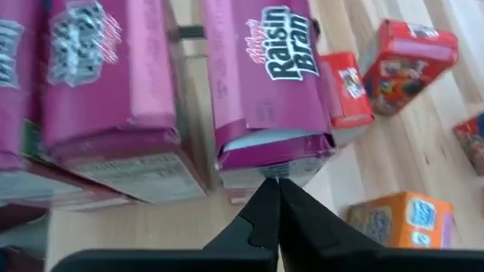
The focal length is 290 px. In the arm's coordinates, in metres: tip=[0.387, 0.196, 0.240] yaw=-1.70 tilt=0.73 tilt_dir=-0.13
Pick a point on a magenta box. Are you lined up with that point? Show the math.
Magenta box: pixel (272, 124)
Spot straight below the gripper: (277, 191)
Offset right in the image ~ -0.005 m
Offset up in the image ~ 0.012 m
Image right, in the arm's axes = (cos(yaw), sin(yaw)) = (cos(-1.70), sin(-1.70)) = (-0.129, -0.992)
Image up, in the arm's axes = (-sin(yaw), cos(yaw)) = (0.992, -0.129)
Move = offset right * image right + offset up * image up = -0.005 * (-0.129, -0.992) + 0.012 * (0.992, -0.129) = (0.013, 0.003) m
Goal = tip + move = (0.387, 0.196) + (0.013, 0.003) = (0.400, 0.199) m
Distance to move = sqrt(0.013**2 + 0.003**2) = 0.013 m
Lined up (within 0.02 m)? 0.013 < 0.02, so yes
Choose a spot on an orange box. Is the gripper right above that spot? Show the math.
Orange box: pixel (403, 219)
Spot straight below the gripper: (277, 191)
Offset right in the image ~ 0.111 m
Offset up in the image ~ 0.004 m
Image right, in the arm's axes = (cos(yaw), sin(yaw)) = (cos(-1.70), sin(-1.70)) = (-0.129, -0.992)
Image up, in the arm's axes = (-sin(yaw), cos(yaw)) = (0.992, -0.129)
Move = offset right * image right + offset up * image up = 0.111 * (-0.129, -0.992) + 0.004 * (0.992, -0.129) = (-0.010, -0.111) m
Goal = tip + move = (0.387, 0.196) + (-0.010, -0.111) = (0.377, 0.085) m
Distance to move = sqrt((-0.010)**2 + (-0.111)**2) = 0.111 m
Lined up (within 0.02 m)? 0.111 >= 0.02, so no
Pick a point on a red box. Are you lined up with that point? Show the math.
Red box: pixel (411, 53)
Spot straight below the gripper: (277, 191)
Offset right in the image ~ 0.145 m
Offset up in the image ~ 0.159 m
Image right, in the arm's axes = (cos(yaw), sin(yaw)) = (cos(-1.70), sin(-1.70)) = (-0.129, -0.992)
Image up, in the arm's axes = (-sin(yaw), cos(yaw)) = (0.992, -0.129)
Move = offset right * image right + offset up * image up = 0.145 * (-0.129, -0.992) + 0.159 * (0.992, -0.129) = (0.139, -0.164) m
Goal = tip + move = (0.387, 0.196) + (0.139, -0.164) = (0.526, 0.032) m
Distance to move = sqrt(0.139**2 + (-0.164)**2) = 0.215 m
Lined up (within 0.02 m)? 0.215 >= 0.02, so no
